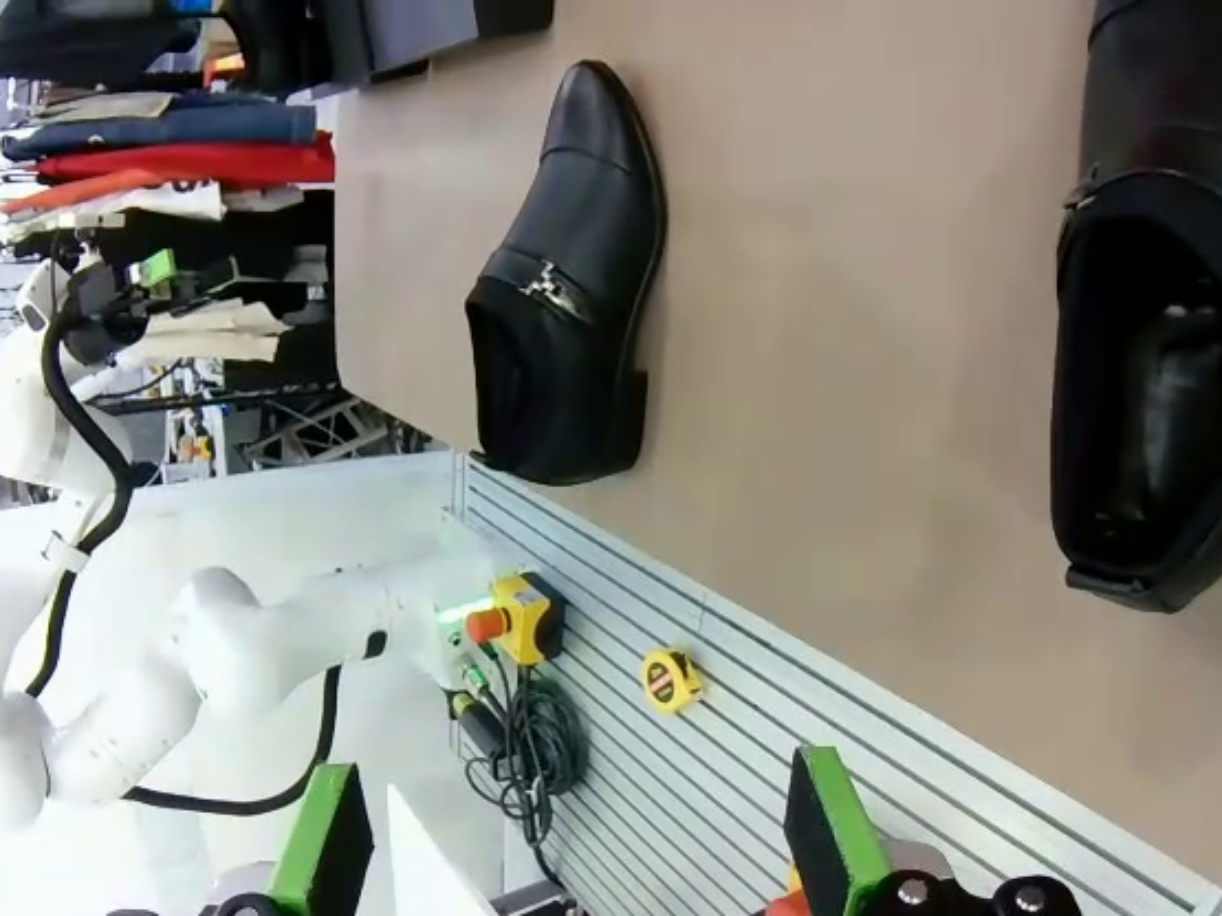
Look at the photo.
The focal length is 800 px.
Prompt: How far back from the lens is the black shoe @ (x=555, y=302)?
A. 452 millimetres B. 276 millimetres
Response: A.

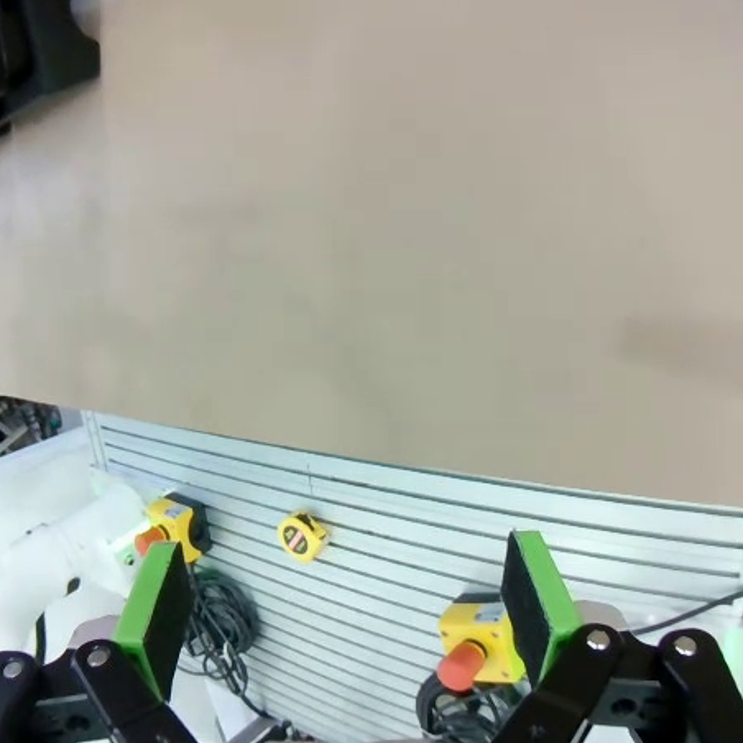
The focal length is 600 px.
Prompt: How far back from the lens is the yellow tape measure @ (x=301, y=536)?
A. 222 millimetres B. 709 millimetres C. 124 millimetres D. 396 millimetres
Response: B.

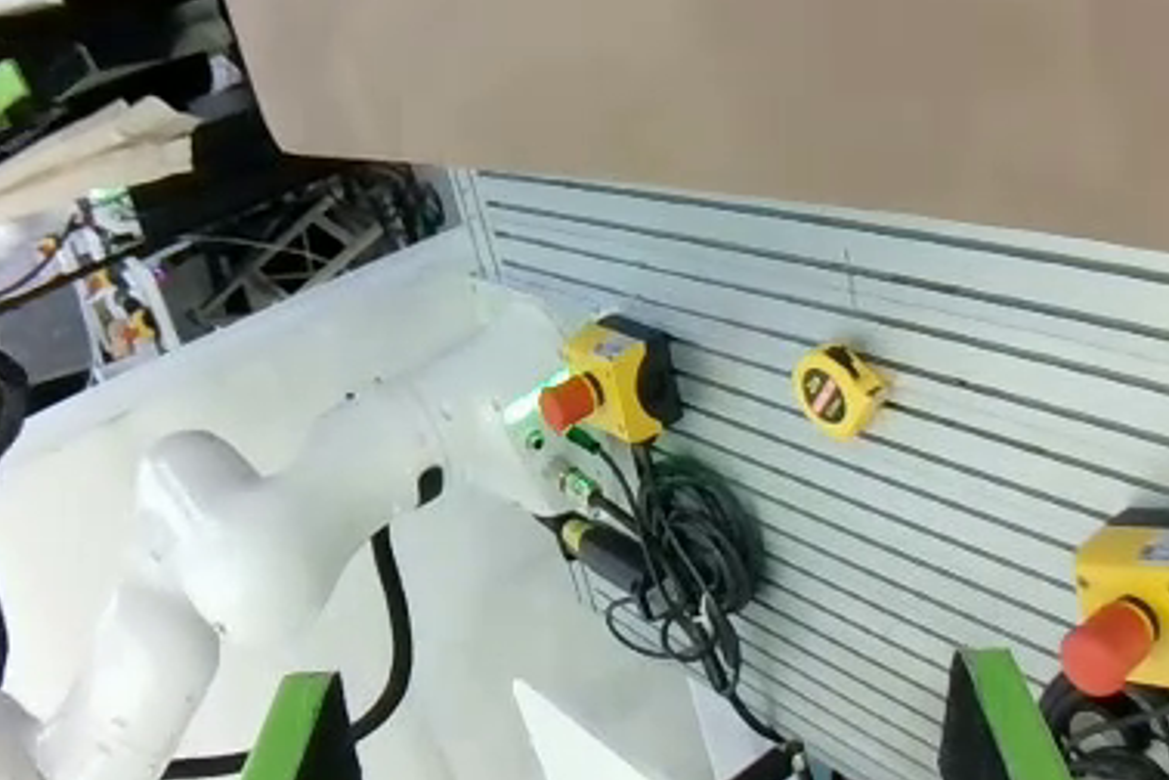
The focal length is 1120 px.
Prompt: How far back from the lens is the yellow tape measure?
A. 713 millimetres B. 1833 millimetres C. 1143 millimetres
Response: A.

